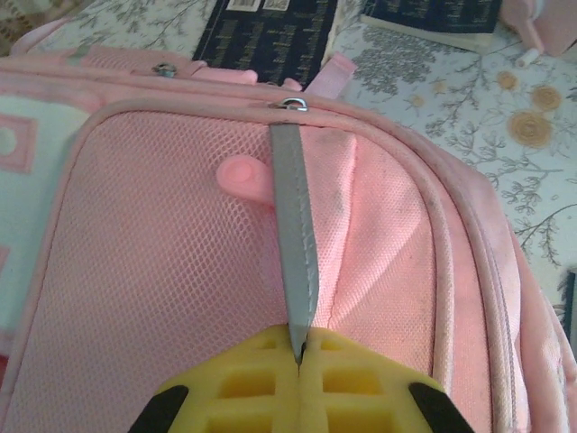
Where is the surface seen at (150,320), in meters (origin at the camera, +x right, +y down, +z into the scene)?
(-0.048, 0.035, 0.118)

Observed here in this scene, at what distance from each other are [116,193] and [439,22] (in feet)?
1.176

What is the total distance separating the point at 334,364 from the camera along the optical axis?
71 millimetres

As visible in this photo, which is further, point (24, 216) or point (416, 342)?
point (24, 216)

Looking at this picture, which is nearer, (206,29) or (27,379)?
(27,379)

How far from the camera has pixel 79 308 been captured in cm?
12.4

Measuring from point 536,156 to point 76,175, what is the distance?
13.91 inches

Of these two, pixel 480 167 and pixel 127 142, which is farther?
pixel 480 167

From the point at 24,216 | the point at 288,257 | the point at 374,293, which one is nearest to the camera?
the point at 288,257

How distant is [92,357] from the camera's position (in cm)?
12.0

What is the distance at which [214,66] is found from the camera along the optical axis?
33.7 centimetres

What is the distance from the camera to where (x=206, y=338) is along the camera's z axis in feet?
0.376

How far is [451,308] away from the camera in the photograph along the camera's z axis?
0.389ft

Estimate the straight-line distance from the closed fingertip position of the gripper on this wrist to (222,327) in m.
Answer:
0.032

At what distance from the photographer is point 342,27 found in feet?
1.202

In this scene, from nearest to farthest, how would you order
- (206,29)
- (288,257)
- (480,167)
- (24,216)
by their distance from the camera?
1. (288,257)
2. (24,216)
3. (480,167)
4. (206,29)

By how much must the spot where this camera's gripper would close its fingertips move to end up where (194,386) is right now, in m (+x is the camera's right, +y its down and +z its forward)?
(-0.020, -0.003, -0.030)

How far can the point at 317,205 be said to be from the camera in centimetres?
11.9

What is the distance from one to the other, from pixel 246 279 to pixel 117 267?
47 mm

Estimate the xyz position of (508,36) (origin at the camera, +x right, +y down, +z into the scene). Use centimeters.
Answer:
(22.2, -18.5, 35.7)

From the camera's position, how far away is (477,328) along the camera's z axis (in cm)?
12.2

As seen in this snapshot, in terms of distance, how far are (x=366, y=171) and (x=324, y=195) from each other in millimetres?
23

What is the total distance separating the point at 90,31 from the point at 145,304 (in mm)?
380

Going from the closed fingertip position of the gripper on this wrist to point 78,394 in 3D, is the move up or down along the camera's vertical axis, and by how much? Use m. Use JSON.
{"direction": "down", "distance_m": 0.026}

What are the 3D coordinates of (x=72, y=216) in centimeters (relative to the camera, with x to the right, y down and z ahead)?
(-8.5, 0.0, 13.5)

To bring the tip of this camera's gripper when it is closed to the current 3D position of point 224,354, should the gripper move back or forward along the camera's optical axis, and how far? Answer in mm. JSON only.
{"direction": "back", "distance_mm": 18}
